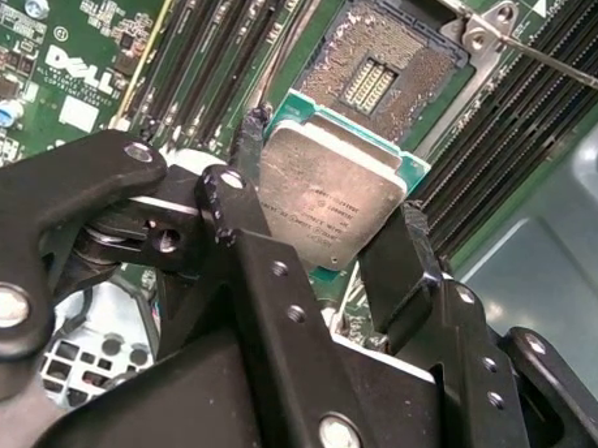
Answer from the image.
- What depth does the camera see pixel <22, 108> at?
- ~8.0 inches
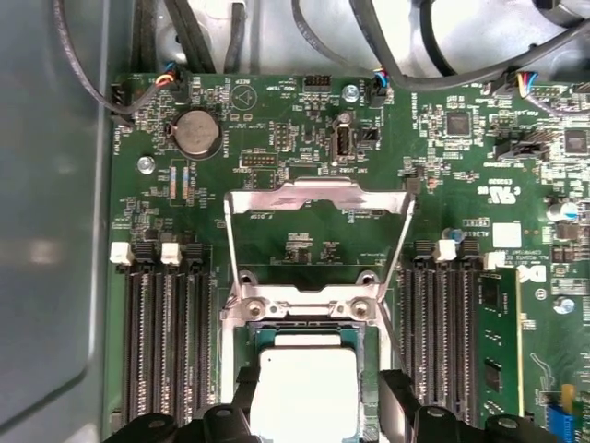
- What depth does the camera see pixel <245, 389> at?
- ~4.8 inches
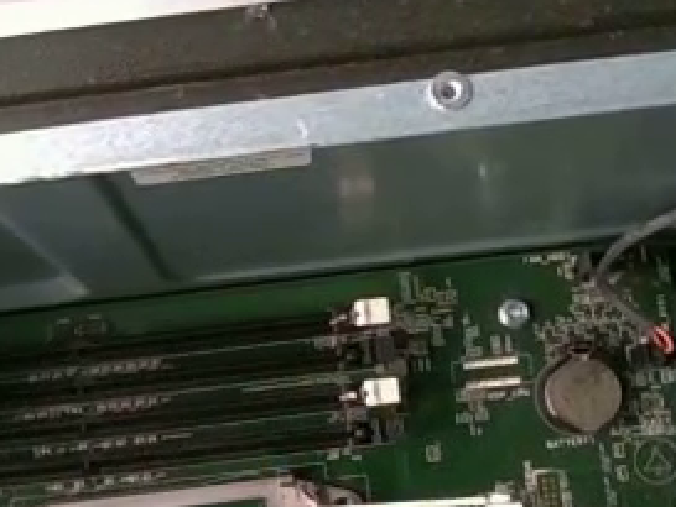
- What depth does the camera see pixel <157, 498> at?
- ~10.1 inches
